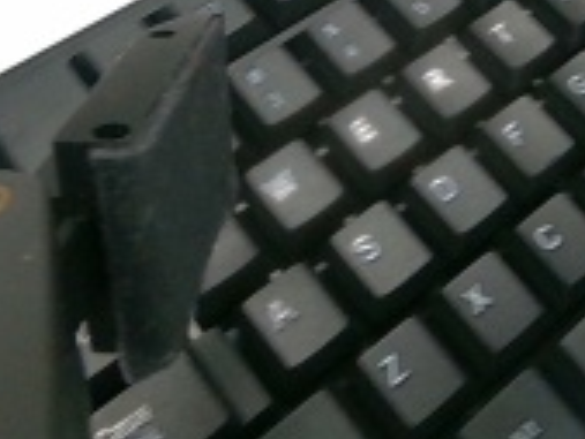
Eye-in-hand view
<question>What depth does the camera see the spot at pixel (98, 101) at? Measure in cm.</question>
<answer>8.6</answer>
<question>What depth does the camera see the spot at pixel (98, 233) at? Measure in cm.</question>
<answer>8.1</answer>
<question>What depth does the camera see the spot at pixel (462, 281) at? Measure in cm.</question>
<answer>13.0</answer>
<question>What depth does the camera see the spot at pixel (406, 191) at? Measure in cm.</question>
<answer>13.8</answer>
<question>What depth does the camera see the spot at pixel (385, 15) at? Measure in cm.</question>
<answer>15.3</answer>
